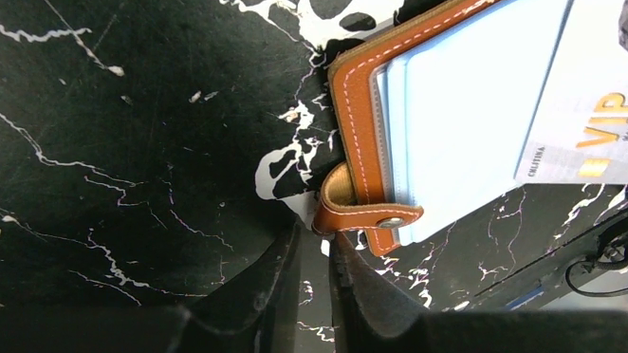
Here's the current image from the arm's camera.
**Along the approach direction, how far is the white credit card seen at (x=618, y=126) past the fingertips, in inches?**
0.9 inches

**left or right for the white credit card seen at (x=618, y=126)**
right

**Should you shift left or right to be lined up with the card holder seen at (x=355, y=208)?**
right

